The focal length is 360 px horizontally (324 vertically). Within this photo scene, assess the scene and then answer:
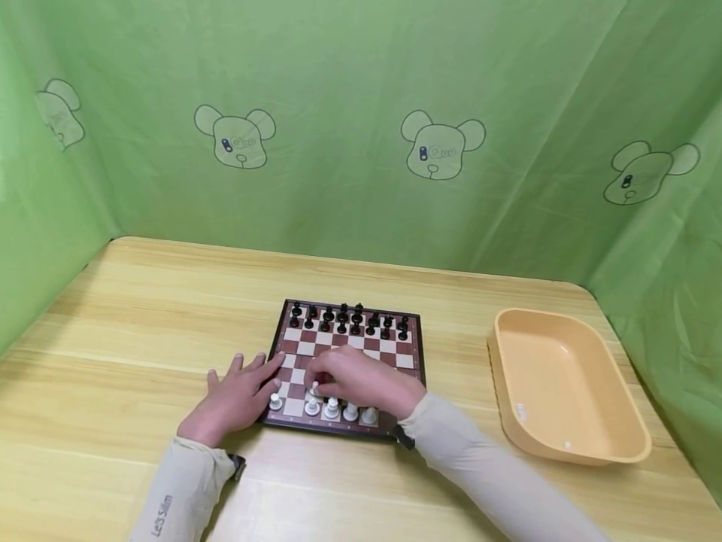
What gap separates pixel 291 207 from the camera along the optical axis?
0.671 metres

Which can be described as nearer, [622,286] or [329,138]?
[329,138]

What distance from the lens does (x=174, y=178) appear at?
0.625m

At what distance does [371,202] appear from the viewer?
2.170 feet

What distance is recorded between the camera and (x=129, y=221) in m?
0.705

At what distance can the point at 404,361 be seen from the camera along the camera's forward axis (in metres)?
0.576

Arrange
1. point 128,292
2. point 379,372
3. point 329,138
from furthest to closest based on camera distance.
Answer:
1. point 128,292
2. point 329,138
3. point 379,372

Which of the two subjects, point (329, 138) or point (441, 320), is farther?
point (441, 320)

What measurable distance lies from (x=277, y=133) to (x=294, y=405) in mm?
451

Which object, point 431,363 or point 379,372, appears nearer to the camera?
point 379,372

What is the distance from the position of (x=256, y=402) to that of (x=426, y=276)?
1.490ft

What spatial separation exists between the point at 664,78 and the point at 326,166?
1.516 feet

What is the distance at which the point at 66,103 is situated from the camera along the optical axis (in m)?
0.524

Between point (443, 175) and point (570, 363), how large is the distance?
39.2cm

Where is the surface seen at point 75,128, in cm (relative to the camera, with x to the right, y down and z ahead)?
(-47.5, -26.4, 55.5)

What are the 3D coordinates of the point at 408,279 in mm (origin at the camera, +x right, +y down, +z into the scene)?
(94, 18, 761)

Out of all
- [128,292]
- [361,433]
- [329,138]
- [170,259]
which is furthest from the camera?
[170,259]

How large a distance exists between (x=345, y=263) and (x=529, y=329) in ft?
1.172

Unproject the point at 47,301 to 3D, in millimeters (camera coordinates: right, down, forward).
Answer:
(-537, 58, 569)

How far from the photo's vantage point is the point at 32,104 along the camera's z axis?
0.454 meters

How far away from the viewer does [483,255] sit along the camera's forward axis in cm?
75.6

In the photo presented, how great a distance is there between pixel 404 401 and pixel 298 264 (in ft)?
1.347

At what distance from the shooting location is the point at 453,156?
1.918 feet
